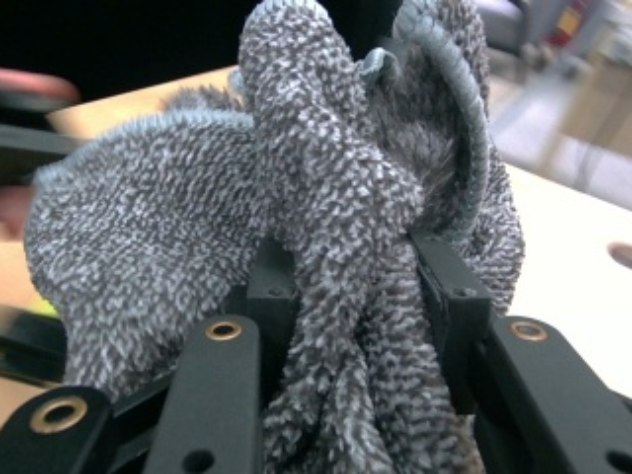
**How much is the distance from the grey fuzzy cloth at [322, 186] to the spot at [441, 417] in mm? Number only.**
46

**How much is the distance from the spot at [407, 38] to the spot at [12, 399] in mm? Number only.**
247

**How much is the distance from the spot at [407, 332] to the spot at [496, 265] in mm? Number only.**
48

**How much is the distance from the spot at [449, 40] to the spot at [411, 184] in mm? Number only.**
33

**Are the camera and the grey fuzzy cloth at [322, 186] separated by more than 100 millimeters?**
no

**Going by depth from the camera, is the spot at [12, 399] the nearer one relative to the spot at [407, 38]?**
no

